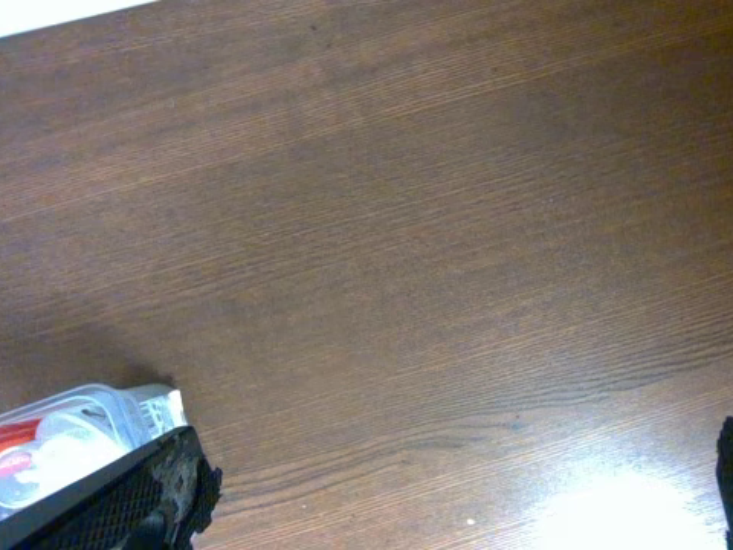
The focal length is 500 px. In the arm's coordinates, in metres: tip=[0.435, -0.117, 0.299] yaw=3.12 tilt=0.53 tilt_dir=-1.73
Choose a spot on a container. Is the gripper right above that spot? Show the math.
Container: at (37, 448)
Spot straight below the gripper: (412, 354)
Gap right in the picture ≈ -0.210 m
Gap up in the picture ≈ -0.046 m
Picture right, in the arm's axes = (cos(yaw), sin(yaw)) = (cos(3.12), sin(3.12)) = (-1.000, 0.022)
Picture up, in the arm's axes = (-sin(yaw), cos(yaw)) = (-0.022, -1.000)
Move = gap right × picture right + gap up × picture up = -0.210 × (-1.000, 0.022) + (-0.046) × (-0.022, -1.000) = (0.211, 0.041) m
New position = tip + move = (0.435, -0.117) + (0.211, 0.041) = (0.646, -0.076) m
Distance to move = √(0.211² + 0.041²) = 0.215 m
Lined up (within 0.02 m)? 0.215 ≥ 0.02, so no
